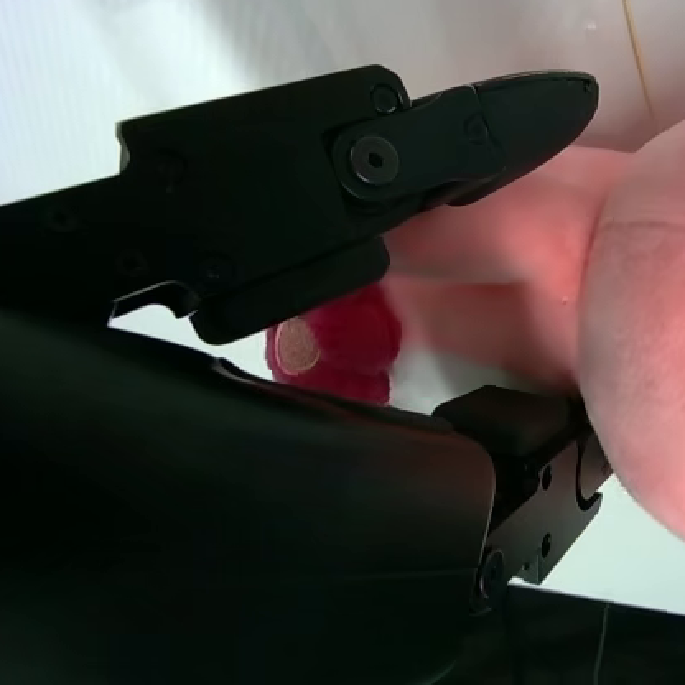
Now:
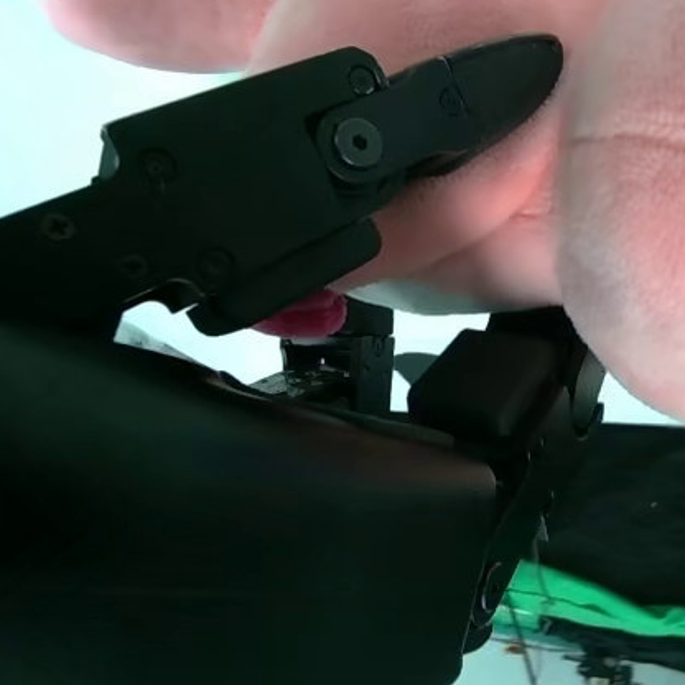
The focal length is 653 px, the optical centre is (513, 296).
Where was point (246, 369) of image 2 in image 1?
hidden
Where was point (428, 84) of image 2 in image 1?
moved
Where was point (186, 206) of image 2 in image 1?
on the gripper
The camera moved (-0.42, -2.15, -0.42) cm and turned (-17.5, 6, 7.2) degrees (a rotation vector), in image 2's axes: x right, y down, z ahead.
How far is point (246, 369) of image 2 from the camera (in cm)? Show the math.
In image 1: hidden, so can't triangulate
Estimated depth ≈ 43.5 cm
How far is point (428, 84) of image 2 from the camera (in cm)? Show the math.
In image 1: it moved, so can't triangulate
Estimated depth ≈ 8.5 cm
